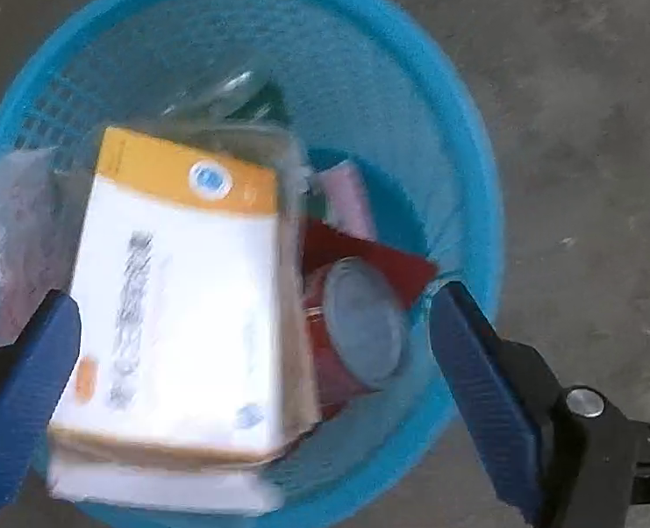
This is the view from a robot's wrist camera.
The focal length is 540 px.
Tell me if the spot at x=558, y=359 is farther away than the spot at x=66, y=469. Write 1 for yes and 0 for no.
1
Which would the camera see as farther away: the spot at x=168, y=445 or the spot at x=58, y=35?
spot at x=58, y=35
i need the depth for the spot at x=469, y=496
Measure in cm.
35.1
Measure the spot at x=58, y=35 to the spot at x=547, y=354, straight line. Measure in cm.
35.0
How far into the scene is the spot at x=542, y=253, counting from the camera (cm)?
35.0
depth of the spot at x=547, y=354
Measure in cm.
34.5
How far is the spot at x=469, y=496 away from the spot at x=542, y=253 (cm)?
17.5
